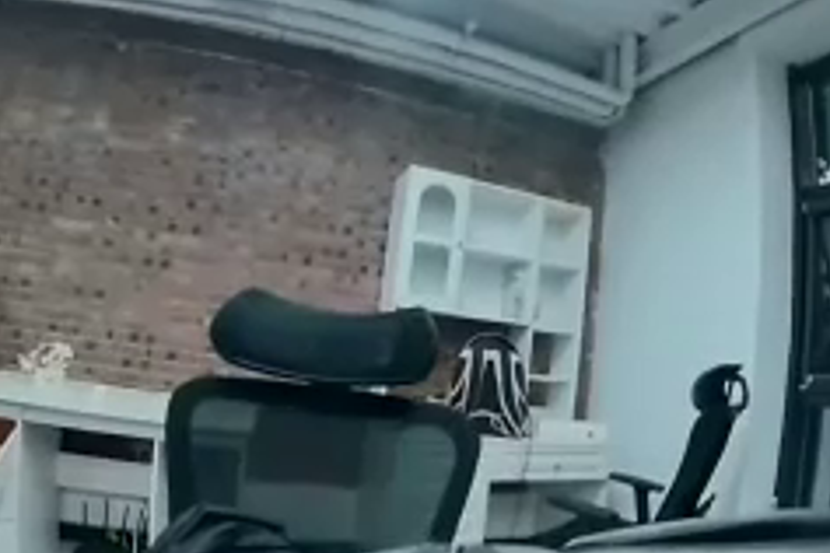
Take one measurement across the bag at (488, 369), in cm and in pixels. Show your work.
Actual size ≈ 41.1 cm
Edge pixels: (488, 334), (488, 432)
Size in the image = 432 - 334 = 98 px
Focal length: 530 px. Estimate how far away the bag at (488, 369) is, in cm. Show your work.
Distance from the camera = focal length · actual size / size in the image = 530 · 41.1 / 98 = 222.3 cm
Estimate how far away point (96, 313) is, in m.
2.093
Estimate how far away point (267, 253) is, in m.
2.374
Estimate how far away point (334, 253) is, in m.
2.479
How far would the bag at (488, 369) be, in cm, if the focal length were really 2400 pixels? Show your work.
Distance from the camera = focal length · actual size / size in the image = 2400 · 41.1 / 98 = 1006.5 cm
